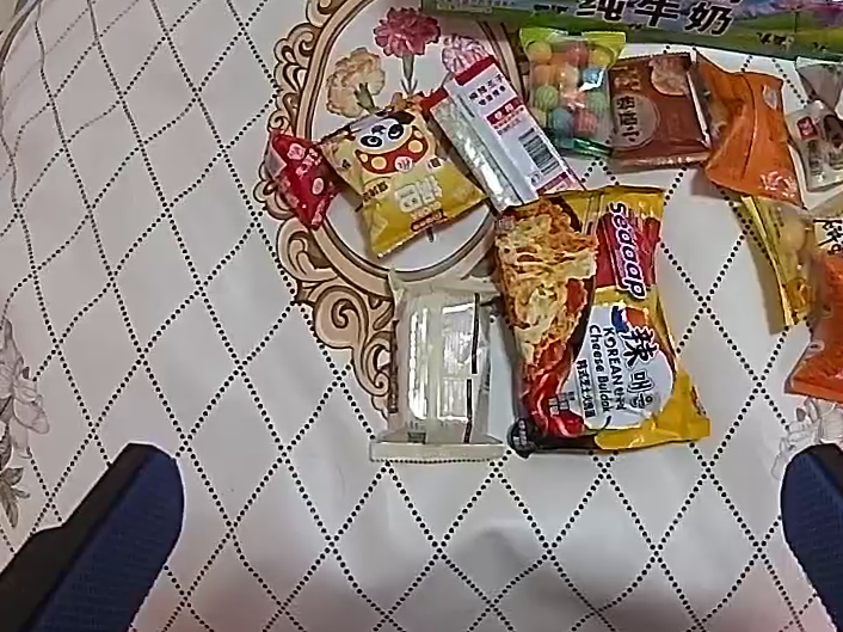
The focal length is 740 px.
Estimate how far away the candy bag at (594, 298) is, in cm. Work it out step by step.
Real size ≈ 16.8 cm
Endpoints: (580, 192), (615, 450)
Size in the image = sqrt((615 - 580)^2 + (450 - 192)^2) = 260 px
Depth = focal length * real size / size in the image = 740 * 16.8 / 260 = 47.8 cm
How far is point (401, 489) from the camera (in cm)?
43.8
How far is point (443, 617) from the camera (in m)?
0.425
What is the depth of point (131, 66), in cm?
51.2
